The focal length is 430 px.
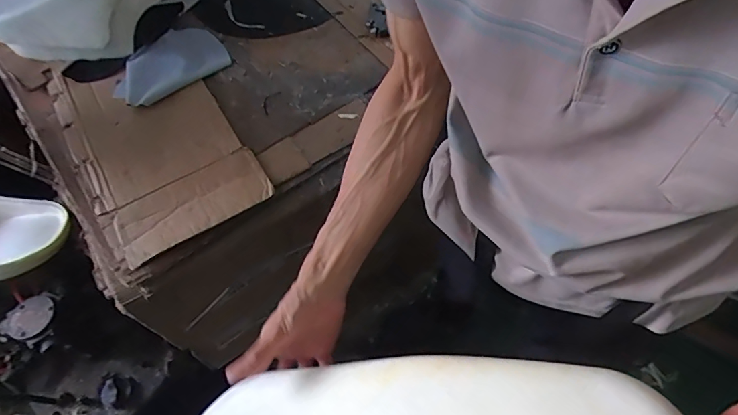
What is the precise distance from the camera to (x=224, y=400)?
482 mm

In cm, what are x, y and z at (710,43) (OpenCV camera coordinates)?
(16.6, -8.0, 21.0)

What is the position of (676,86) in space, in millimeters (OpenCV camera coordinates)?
(169, -67, 238)

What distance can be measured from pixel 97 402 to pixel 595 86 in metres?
1.076

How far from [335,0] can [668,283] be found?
0.896 meters

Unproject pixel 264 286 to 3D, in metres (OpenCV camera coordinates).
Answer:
(-0.213, 0.160, 0.881)

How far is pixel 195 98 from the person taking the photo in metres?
0.840

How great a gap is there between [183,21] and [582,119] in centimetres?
90.6

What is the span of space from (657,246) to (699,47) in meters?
0.193

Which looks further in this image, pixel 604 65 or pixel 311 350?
pixel 311 350

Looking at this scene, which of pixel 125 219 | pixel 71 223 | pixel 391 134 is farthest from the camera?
pixel 71 223

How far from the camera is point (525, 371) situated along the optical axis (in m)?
0.344

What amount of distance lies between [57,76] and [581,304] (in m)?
1.019

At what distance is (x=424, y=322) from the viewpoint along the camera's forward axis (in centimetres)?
135.9

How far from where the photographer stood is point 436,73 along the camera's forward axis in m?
0.429

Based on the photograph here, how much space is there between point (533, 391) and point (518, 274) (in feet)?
0.533

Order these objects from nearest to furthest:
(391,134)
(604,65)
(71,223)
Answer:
1. (604,65)
2. (391,134)
3. (71,223)

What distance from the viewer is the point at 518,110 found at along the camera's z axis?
327 mm

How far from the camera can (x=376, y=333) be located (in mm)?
1336

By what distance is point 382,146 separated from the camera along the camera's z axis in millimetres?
453

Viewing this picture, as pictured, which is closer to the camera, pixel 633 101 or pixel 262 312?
pixel 633 101

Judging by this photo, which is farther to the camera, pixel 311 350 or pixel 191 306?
pixel 191 306

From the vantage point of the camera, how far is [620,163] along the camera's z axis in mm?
302
